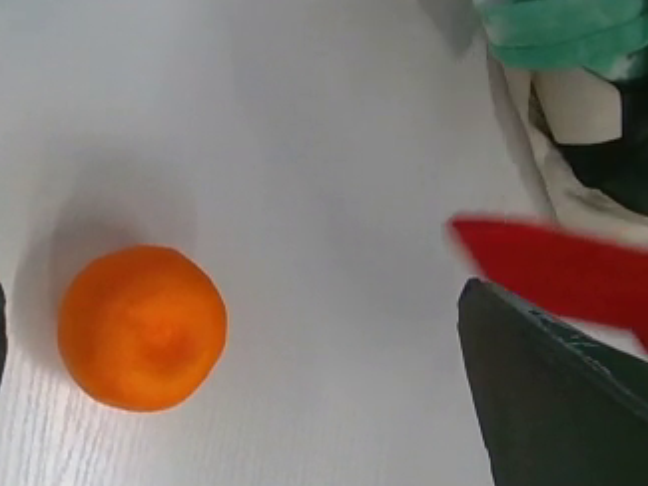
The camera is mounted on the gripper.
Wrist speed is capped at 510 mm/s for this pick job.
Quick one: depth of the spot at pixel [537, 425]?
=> 11.0 cm
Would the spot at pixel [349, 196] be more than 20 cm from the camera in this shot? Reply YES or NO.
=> YES
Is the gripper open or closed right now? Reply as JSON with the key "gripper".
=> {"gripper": "open"}
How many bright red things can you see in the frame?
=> There is one bright red thing in view.
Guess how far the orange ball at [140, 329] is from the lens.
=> 32.5 cm
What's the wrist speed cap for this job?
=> The wrist speed is capped at 510 mm/s.
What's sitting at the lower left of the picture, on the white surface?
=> A round orange object, like a ball
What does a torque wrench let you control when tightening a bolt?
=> It lets you control how much torque is applied to the bolt.
